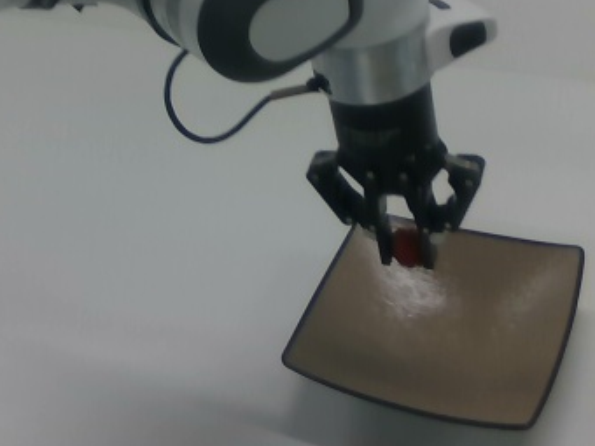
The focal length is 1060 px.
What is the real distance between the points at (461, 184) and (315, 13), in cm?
21.4
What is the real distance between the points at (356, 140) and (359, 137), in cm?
0.5
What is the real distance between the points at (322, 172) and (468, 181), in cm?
11.2
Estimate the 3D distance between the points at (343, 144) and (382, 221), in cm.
10.0
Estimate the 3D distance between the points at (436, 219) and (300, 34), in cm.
24.4
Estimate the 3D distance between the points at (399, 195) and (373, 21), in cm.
17.3
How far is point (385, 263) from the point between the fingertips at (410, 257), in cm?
2.1
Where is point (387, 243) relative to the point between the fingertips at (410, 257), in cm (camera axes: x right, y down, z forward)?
-2.0, -1.2, -0.6
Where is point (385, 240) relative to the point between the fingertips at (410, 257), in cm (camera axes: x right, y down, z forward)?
-2.2, -1.6, -1.1
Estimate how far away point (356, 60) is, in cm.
71.3
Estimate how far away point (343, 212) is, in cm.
84.0
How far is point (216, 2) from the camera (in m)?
0.639
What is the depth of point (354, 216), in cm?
83.9
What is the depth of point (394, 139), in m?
0.753
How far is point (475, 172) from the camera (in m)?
0.778
